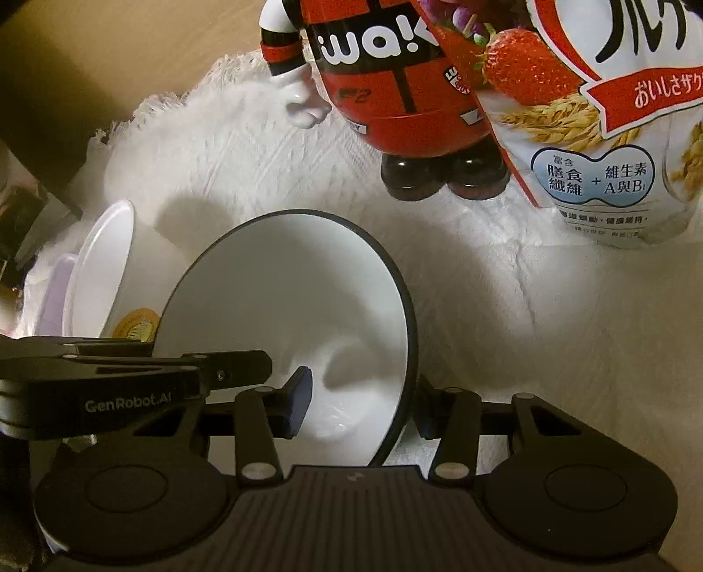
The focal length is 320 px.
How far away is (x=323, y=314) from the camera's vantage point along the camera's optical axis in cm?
15.2

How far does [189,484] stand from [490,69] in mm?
144

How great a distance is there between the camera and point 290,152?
242mm

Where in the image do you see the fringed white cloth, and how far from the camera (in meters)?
(527, 308), 0.156 meters

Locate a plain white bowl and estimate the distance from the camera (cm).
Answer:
(103, 273), 26.3 cm

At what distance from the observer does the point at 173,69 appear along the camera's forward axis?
0.24m

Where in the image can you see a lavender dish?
(53,299)

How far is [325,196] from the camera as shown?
235 millimetres

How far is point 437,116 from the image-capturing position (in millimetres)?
129

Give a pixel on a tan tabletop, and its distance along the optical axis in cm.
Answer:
[154,49], 21.0 cm

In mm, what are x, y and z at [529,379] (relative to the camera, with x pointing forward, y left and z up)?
(143, -86, -40)

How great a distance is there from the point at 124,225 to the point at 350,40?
0.25 metres

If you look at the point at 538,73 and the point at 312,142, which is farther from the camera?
the point at 312,142

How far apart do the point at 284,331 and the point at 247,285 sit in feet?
0.10

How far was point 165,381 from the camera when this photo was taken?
9.7cm

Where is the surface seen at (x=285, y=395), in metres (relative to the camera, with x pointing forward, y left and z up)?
(0.097, 0.021, -0.030)

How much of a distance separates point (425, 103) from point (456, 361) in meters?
0.12

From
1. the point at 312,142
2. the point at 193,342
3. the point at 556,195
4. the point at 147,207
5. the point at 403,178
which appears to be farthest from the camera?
the point at 147,207

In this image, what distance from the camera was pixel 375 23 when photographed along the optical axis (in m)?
0.09

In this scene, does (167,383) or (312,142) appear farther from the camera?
(312,142)

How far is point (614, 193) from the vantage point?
106 millimetres
